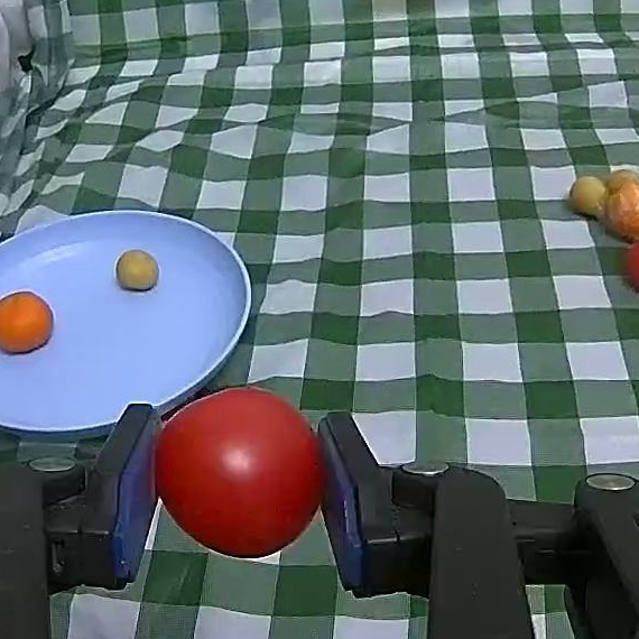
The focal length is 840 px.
### If this photo were cropped to just its left half, would most of the orange at 20,323 survive the crop?
yes

### A bar sliding in from the left side of the image would reach which one last, the orange at 20,323 or the red tomato at 238,460?
the red tomato

### Assuming the red tomato at 238,460 and the orange at 20,323 were identical in real size, which would cover more pixels, the orange at 20,323 or the red tomato at 238,460?
the red tomato

### Which border of the image, right or left, is farther from the plate at 120,349?
right

